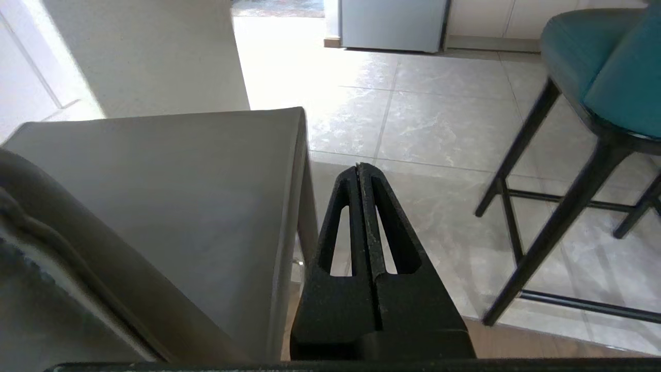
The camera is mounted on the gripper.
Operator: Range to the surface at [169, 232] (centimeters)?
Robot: 31.6 cm
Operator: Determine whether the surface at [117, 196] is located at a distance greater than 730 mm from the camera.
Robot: no
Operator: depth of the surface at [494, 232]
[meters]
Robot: 1.049 m
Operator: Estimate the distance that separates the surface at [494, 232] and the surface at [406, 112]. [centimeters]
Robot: 77.1 cm
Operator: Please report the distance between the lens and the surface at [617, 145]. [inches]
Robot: 19.6 in
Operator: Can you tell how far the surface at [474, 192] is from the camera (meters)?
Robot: 1.191 m
